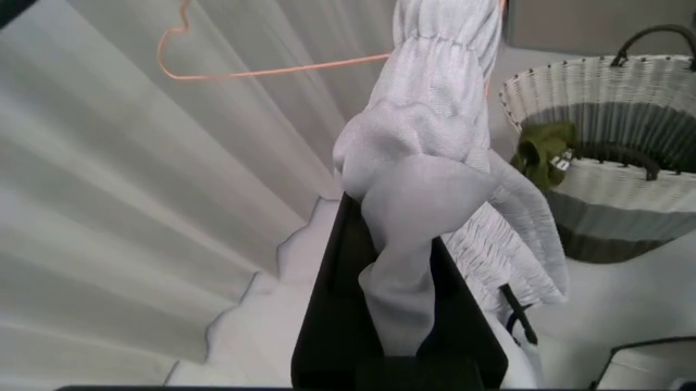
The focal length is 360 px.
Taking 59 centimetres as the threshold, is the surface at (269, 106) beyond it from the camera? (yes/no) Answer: Yes
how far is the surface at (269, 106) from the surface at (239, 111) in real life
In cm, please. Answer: The surface at (269, 106) lies at a distance from the surface at (239, 111) of about 9.0 centimetres.
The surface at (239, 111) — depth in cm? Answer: The picture puts the surface at (239, 111) at a depth of 108.1 centimetres.
